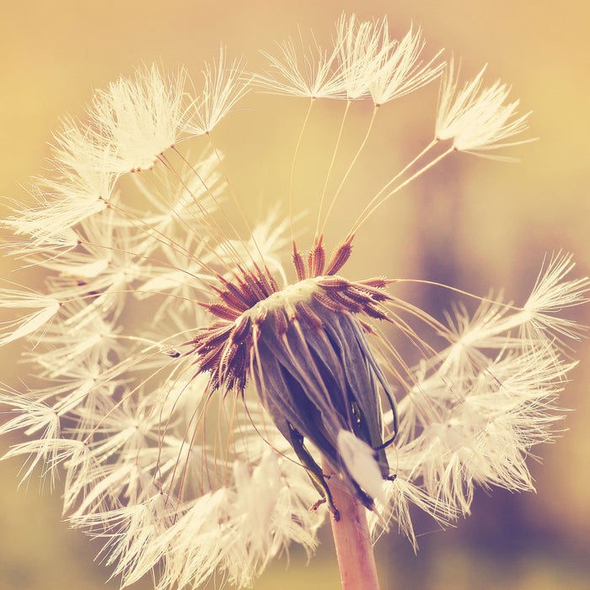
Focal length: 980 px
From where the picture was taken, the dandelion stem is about 74 mm away.
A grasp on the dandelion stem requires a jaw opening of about 3 mm.
